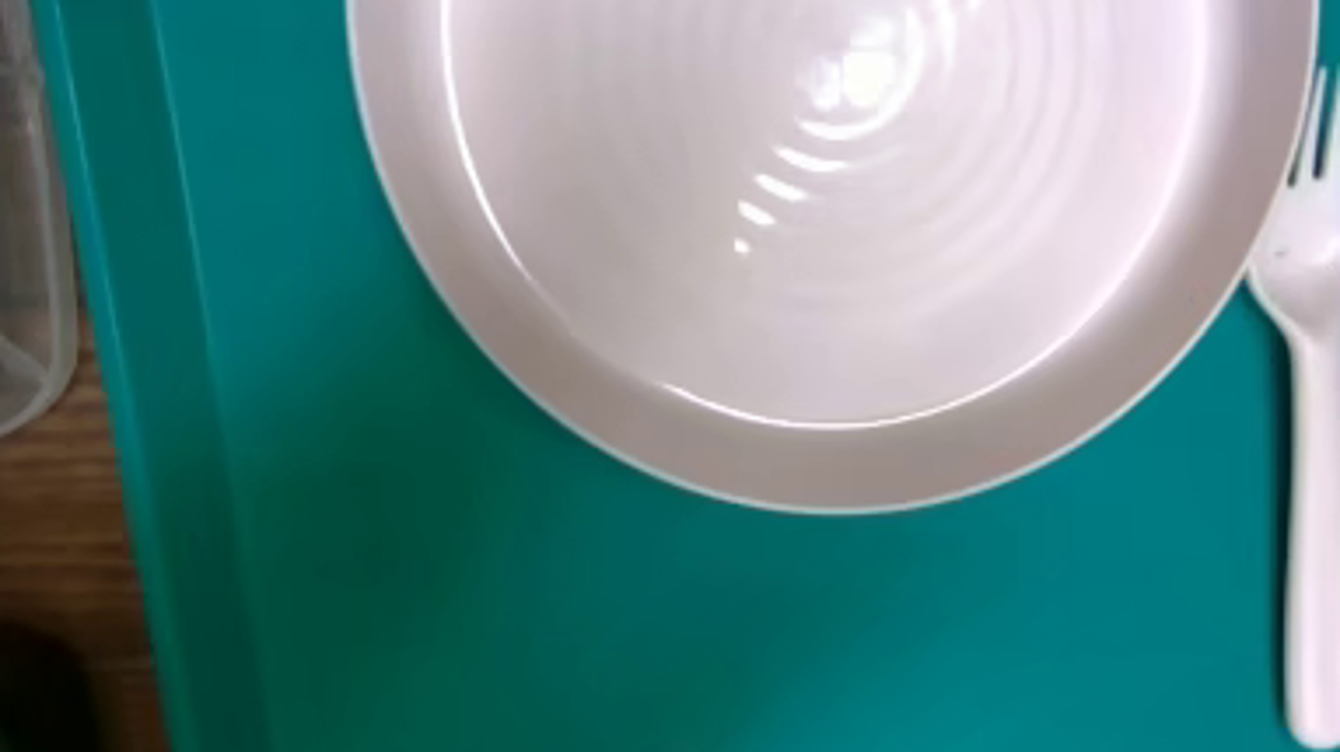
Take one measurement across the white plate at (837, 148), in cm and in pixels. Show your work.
Actual span ≈ 17.6 cm
Edges: (390, 199), (1271, 199)
Span in pixels = 1271 - 390 = 881 px
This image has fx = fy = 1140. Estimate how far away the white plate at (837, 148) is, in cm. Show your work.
Depth = focal length × actual span / span in pixels = 1140 × 17.6 / 881 = 22.8 cm
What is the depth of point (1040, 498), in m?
0.264
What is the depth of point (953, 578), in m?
0.267
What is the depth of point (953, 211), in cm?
24.2
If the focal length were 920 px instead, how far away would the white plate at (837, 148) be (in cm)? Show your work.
Depth = focal length × actual span / span in pixels = 920 × 17.6 / 881 = 18.4 cm
